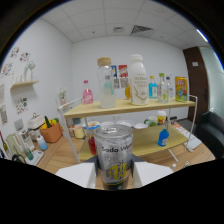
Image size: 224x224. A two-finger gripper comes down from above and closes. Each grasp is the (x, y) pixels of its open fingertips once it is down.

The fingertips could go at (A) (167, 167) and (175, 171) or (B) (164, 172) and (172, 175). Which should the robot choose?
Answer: A

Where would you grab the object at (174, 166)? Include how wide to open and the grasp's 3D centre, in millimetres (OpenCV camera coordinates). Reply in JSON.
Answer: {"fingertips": [[168, 167], [175, 171]], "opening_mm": 41, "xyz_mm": [247, 236, 233]}

